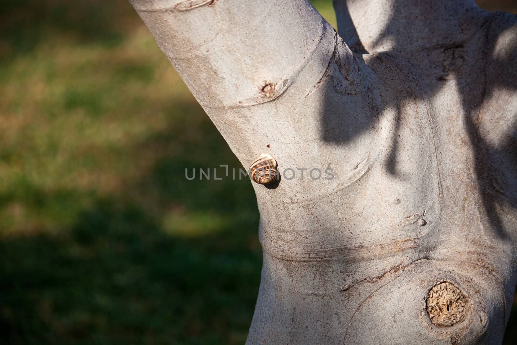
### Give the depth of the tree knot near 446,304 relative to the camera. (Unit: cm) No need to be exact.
60

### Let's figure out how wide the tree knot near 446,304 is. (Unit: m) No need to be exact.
0.04

